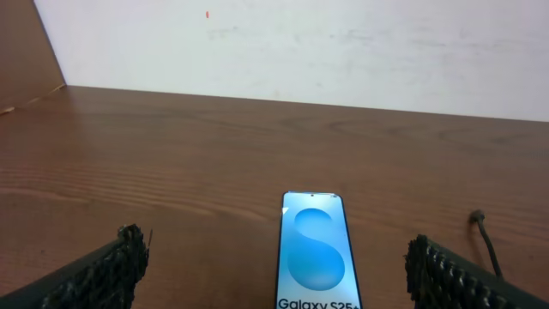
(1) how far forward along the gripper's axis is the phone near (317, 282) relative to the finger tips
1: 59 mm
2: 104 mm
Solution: 2: 104 mm
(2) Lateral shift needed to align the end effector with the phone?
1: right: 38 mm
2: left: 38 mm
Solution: 1: right: 38 mm
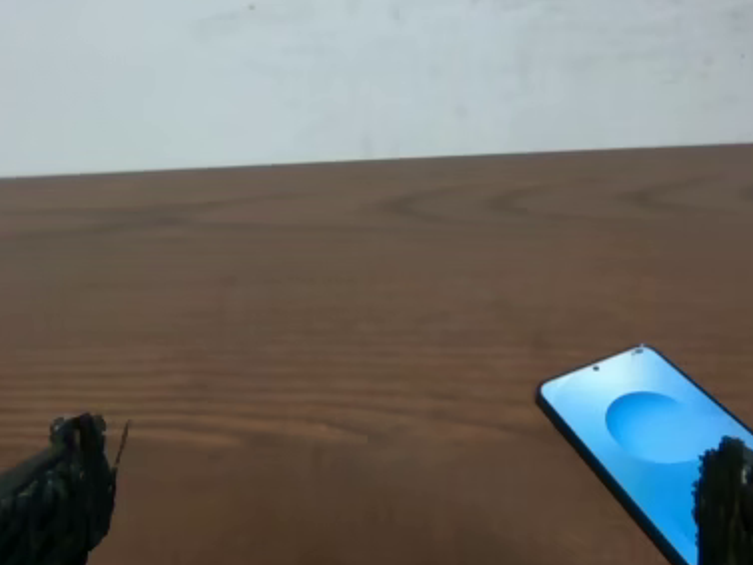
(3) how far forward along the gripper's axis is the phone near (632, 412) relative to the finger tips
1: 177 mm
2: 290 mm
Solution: 1: 177 mm
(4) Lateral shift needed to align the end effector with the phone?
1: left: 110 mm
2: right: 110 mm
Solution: 2: right: 110 mm
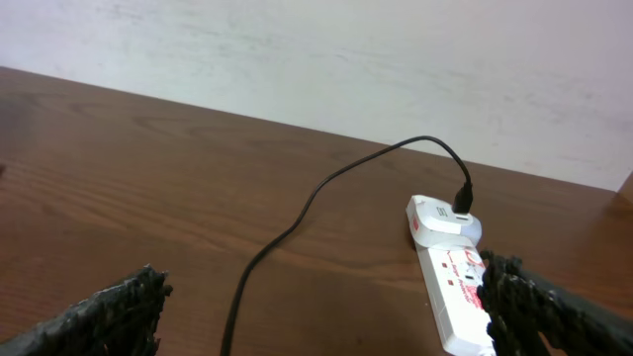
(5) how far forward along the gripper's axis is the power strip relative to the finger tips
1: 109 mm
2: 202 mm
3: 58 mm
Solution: 2: 202 mm
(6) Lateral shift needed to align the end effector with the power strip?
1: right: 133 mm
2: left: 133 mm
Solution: 1: right: 133 mm
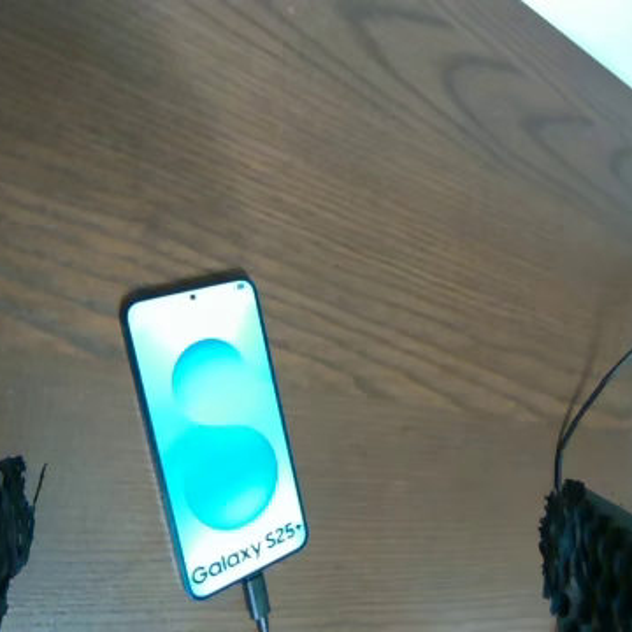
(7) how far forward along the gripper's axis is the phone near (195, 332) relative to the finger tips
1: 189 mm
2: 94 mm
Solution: 1: 189 mm
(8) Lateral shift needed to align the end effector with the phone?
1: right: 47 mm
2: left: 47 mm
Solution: 2: left: 47 mm
